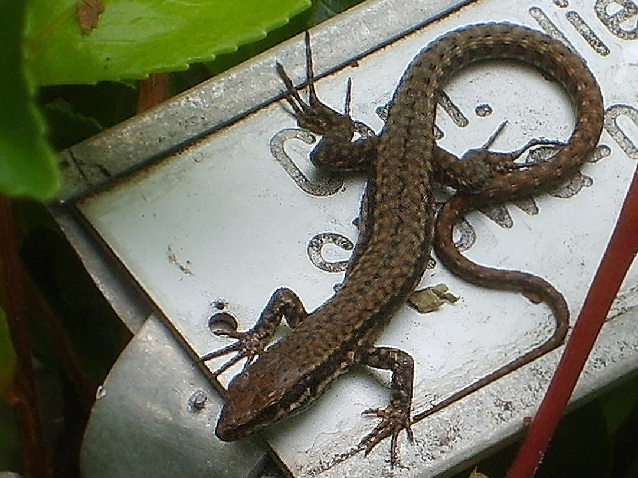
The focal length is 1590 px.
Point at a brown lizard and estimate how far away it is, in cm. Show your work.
Pixel: (399, 231)
Edges: (236, 438), (539, 34)
Size in pixels = √((539 - 236)² + (438 - 34)²) = 505 px
Real size ≈ 6.1 cm
Distance = focal length · real size / size in pixels = 1590 · 6.1 / 505 = 19.2 cm
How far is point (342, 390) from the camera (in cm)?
18.1
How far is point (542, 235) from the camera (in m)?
0.184
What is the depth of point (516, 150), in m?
0.193
